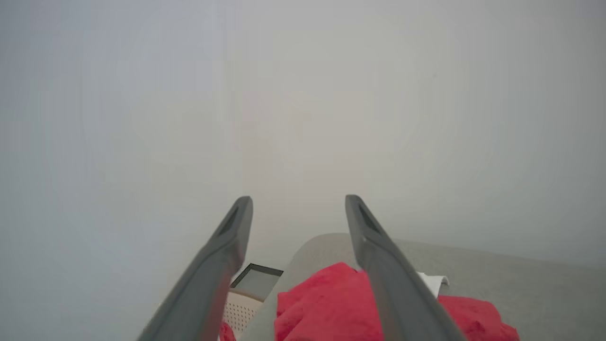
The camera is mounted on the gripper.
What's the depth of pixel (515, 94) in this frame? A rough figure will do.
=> Approximately 46 cm
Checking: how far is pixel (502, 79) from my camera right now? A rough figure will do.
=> Approximately 47 cm
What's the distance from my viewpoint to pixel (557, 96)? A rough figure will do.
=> Approximately 44 cm
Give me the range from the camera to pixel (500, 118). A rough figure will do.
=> Approximately 49 cm
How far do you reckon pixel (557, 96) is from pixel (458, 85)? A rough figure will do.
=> Approximately 19 cm
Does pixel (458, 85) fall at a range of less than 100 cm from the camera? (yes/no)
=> Yes
